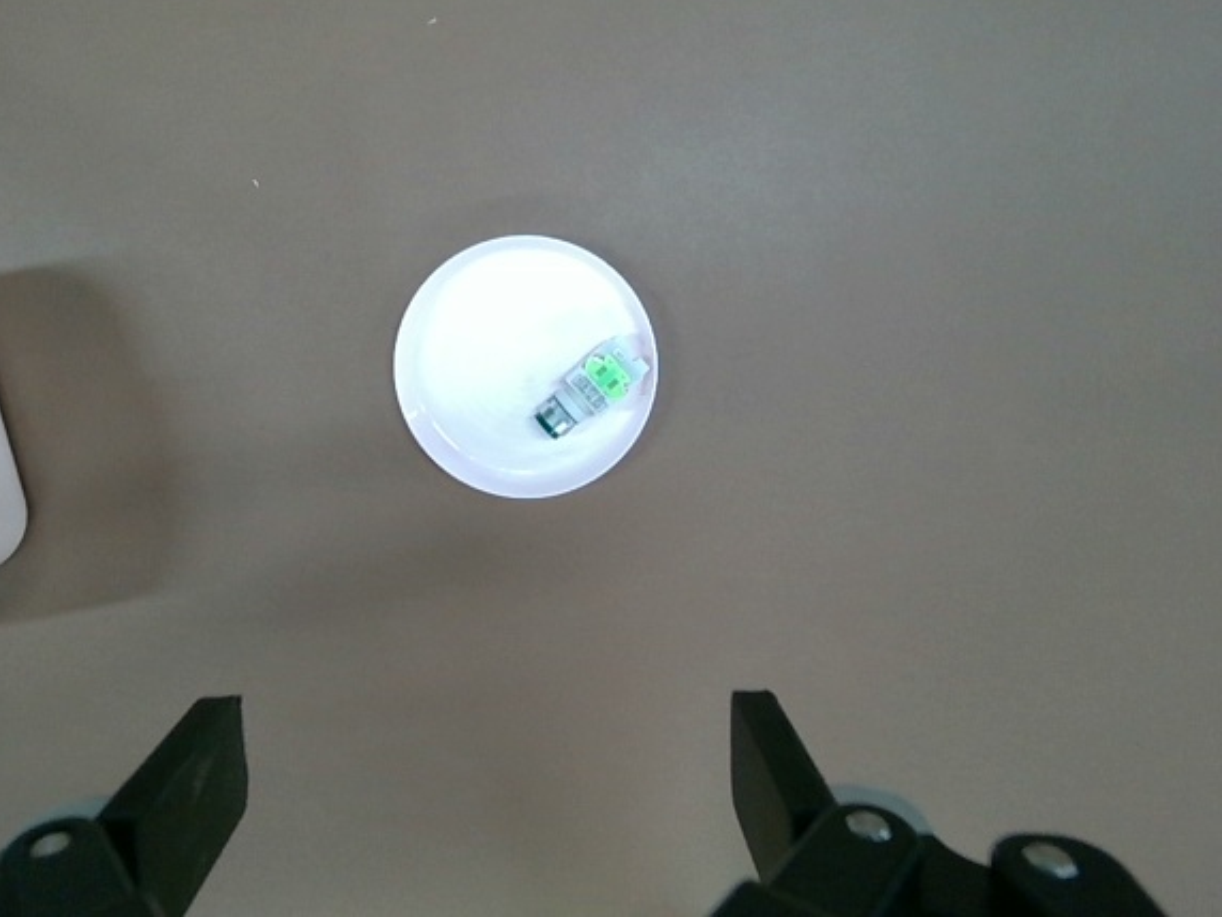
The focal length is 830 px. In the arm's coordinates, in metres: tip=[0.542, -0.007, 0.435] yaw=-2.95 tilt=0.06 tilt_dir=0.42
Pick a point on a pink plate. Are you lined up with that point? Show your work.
Pink plate: at (475, 353)
Where the gripper would land: (558, 415)
Gap right in the picture ≈ -0.059 m
Gap up in the picture ≈ 0.042 m
Picture right, in the arm's axes = (cos(yaw), sin(yaw)) = (cos(-2.95), sin(-2.95)) = (-0.982, -0.190)
Picture up, in the arm's axes = (-sin(yaw), cos(yaw)) = (0.190, -0.982)
Move = gap right · picture right + gap up · picture up = -0.059 · (-0.982, -0.190) + 0.042 · (0.190, -0.982) = (0.066, -0.030) m
Target = tip + move = (0.542, -0.007) + (0.066, -0.030) = (0.608, -0.037) m
Distance to move = √(0.066² + (-0.030)²) = 0.072 m
Lined up (within 0.02 m)? 0.072 ≥ 0.02, so no
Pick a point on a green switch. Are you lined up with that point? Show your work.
Green switch: at (592, 387)
Where the gripper would land: (558, 415)
Gap right in the picture ≈ 0.024 m
Gap up in the picture ≈ 0.020 m
Picture right, in the arm's axes = (cos(yaw), sin(yaw)) = (cos(-2.95), sin(-2.95)) = (-0.982, -0.190)
Picture up, in the arm's axes = (-sin(yaw), cos(yaw)) = (0.190, -0.982)
Move = gap right · picture right + gap up · picture up = 0.024 · (-0.982, -0.190) + 0.020 · (0.190, -0.982) = (-0.020, -0.024) m
Target = tip + move = (0.542, -0.007) + (-0.020, -0.024) = (0.522, -0.031) m
Distance to move = √((-0.020)² + (-0.024)²) = 0.031 m
Lined up (within 0.02 m)? 0.031 ≥ 0.02, so no
